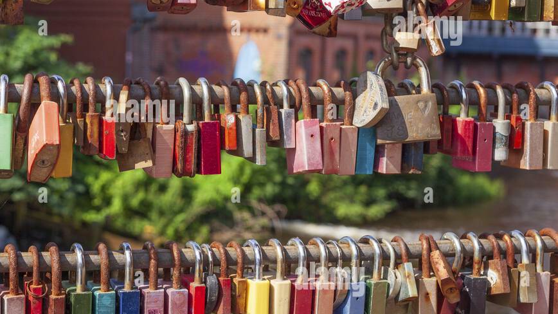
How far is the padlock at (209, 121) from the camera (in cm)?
197.6
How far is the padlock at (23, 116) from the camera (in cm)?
194.4
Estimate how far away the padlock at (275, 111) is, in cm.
199.1
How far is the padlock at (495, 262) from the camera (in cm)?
203.0
